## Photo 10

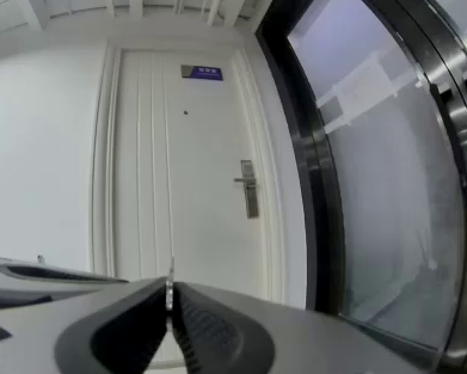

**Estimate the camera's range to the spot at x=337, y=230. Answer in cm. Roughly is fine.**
approx. 105 centimeters

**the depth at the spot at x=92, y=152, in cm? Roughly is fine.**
approx. 68 centimeters

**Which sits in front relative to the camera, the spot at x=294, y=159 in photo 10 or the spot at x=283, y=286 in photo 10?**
the spot at x=283, y=286 in photo 10

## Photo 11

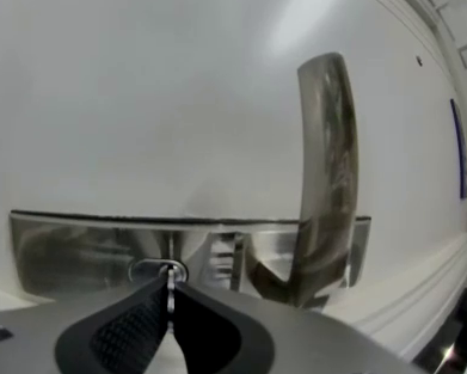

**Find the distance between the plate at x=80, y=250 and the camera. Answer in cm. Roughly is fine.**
approx. 9 centimeters

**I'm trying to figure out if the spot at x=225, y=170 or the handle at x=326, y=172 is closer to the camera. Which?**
the handle at x=326, y=172

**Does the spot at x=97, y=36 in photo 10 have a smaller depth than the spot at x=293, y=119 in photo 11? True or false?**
false

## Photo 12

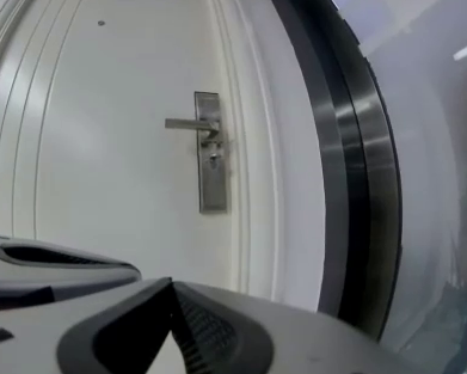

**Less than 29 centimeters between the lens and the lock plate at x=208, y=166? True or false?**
false

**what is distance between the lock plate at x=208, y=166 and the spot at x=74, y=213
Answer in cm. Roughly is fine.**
approx. 35 centimeters

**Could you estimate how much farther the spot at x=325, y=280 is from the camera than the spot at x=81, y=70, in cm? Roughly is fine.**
approx. 17 centimeters

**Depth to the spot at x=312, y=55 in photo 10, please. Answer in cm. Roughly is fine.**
approx. 109 centimeters

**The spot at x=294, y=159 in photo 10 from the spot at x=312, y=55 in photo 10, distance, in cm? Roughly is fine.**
approx. 72 centimeters

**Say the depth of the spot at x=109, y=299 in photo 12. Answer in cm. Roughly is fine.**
approx. 6 centimeters

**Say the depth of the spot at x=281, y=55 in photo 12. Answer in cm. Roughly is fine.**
approx. 56 centimeters

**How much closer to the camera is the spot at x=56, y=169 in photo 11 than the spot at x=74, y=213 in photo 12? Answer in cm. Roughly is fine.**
22 centimeters

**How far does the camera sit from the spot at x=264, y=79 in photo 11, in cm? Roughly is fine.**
approx. 14 centimeters

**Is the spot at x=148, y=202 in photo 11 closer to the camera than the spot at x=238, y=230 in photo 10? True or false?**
true

